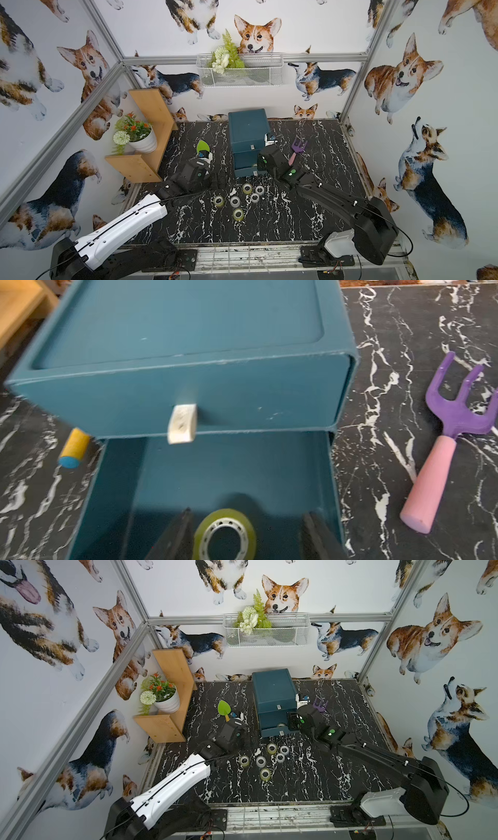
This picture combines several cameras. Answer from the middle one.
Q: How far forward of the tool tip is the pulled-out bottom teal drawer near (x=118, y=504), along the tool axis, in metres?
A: 0.093
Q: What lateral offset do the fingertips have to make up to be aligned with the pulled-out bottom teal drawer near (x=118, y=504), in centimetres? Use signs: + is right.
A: -11.9
